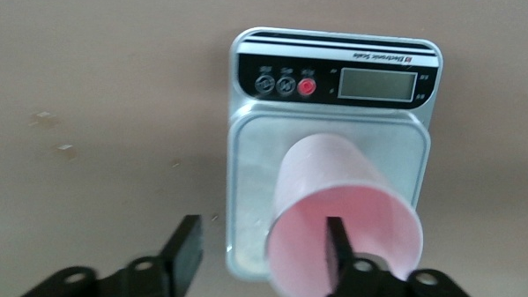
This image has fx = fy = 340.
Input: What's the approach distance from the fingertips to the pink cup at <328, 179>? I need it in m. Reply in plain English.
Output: Along the gripper's pointing direction, the pink cup at <328, 179> lies ahead of the fingertips by 0.016 metres.
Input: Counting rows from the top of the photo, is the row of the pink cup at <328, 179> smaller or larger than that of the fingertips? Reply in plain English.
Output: The row number is smaller for the pink cup at <328, 179>.
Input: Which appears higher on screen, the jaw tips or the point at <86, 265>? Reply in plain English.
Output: In the image, the jaw tips appear higher than the point at <86, 265>.
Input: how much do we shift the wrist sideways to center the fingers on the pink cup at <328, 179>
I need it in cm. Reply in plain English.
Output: The side-to-side move that centers the gripper on the pink cup at <328, 179> is 3.3 centimetres right.
